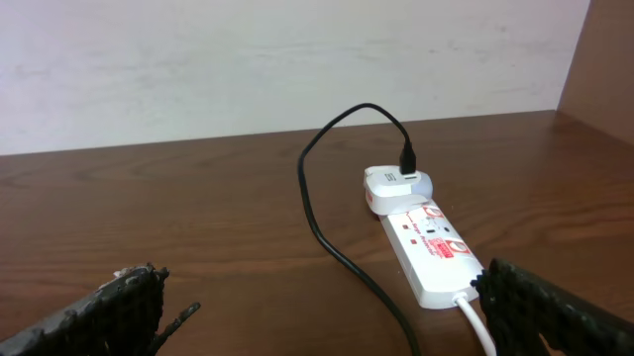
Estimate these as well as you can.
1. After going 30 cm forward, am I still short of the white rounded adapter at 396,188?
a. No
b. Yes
a. No
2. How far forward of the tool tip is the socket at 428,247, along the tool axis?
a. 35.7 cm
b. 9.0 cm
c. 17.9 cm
c. 17.9 cm
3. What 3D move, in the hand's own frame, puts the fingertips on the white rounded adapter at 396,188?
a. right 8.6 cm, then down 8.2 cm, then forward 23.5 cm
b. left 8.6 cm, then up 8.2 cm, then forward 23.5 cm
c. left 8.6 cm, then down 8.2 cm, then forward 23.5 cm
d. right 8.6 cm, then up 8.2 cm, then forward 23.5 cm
a. right 8.6 cm, then down 8.2 cm, then forward 23.5 cm
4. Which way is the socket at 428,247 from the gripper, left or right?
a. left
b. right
b. right
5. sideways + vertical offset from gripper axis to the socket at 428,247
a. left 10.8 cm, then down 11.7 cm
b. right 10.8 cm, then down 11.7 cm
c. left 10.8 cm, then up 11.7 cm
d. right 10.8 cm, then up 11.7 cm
b. right 10.8 cm, then down 11.7 cm
